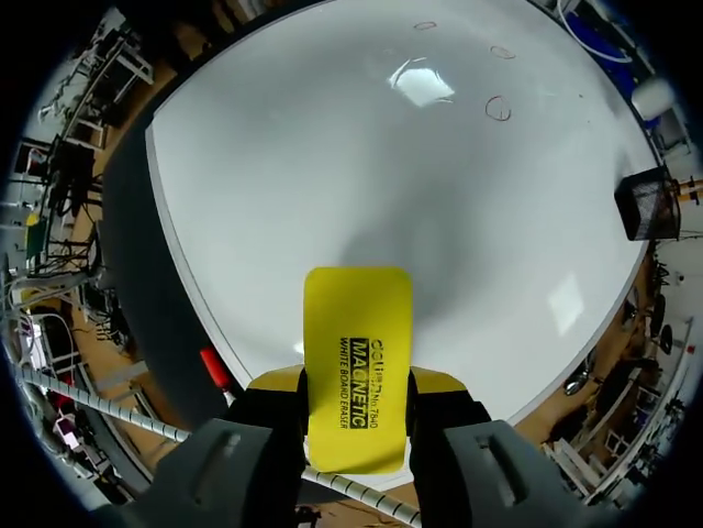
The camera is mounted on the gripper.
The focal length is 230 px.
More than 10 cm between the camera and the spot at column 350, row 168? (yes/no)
yes
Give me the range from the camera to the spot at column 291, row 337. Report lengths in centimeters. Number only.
17.2
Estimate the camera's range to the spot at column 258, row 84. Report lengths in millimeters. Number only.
171
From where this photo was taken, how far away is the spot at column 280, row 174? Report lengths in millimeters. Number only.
170
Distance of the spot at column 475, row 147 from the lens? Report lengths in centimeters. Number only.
15.6
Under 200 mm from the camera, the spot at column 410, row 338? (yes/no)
yes
